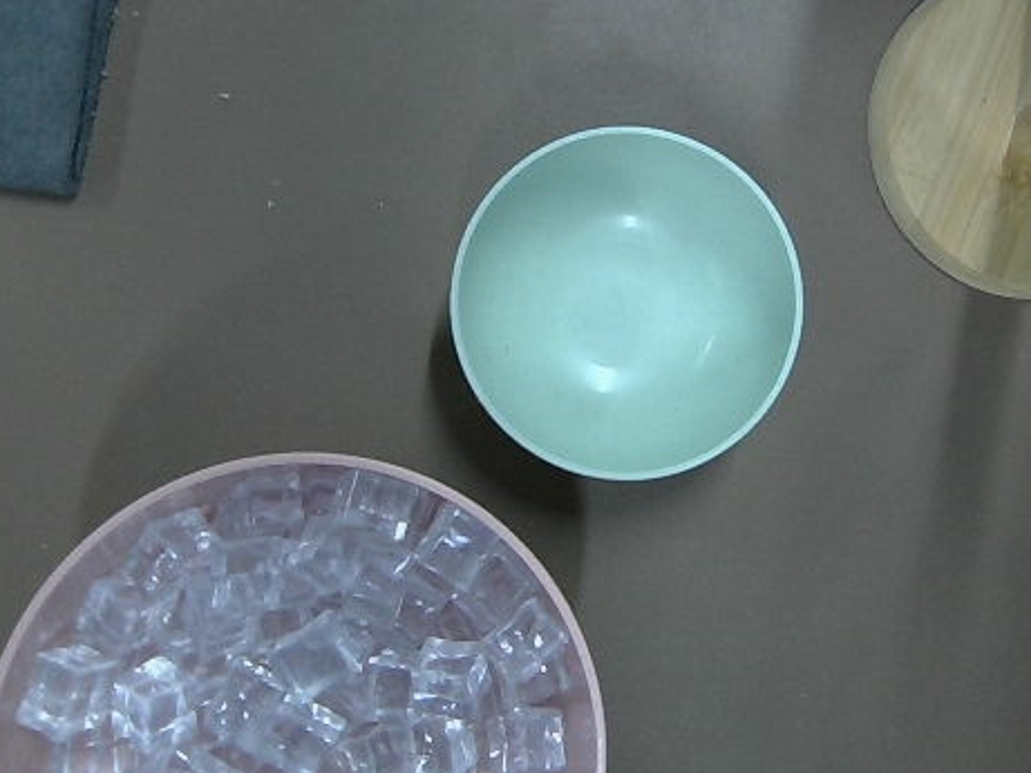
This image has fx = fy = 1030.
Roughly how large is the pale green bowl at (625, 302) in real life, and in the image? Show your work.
True span: about 13.4 cm
Opposite edges: (502, 427), (750, 179)
Apparent span = sqrt((750 - 502)^2 + (427 - 179)^2) = 351 px
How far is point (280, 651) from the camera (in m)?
0.365
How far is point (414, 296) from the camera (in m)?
0.440
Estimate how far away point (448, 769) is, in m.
0.380
